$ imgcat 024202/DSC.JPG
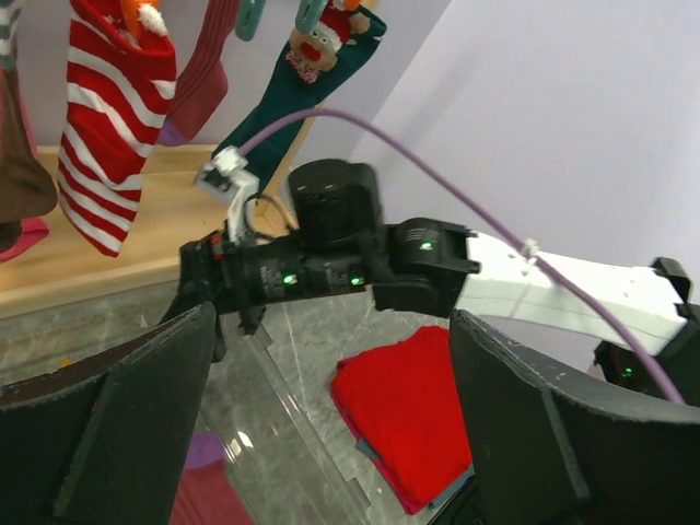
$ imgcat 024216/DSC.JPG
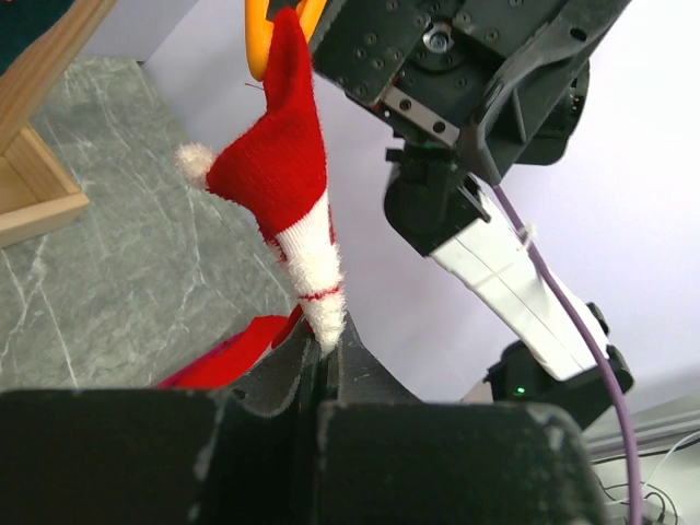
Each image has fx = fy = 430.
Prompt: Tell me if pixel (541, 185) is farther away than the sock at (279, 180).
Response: yes

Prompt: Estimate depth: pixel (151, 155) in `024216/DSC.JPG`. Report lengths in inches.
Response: around 26.3 inches

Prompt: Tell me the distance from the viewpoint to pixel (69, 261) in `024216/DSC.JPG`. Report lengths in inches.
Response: around 19.2 inches

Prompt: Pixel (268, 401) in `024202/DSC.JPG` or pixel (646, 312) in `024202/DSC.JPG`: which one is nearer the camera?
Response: pixel (646, 312) in `024202/DSC.JPG`

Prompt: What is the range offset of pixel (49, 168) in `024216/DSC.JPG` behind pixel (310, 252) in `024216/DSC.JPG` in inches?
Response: around 14.4 inches

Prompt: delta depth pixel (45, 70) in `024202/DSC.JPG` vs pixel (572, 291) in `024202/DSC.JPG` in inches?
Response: around 7.3 inches

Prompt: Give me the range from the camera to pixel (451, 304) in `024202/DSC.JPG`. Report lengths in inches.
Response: around 14.3 inches

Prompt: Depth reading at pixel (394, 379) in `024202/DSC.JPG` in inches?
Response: around 25.9 inches

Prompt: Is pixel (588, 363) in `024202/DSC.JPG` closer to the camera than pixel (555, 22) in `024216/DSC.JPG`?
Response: no

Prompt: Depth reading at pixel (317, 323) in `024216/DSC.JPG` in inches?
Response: around 4.2 inches

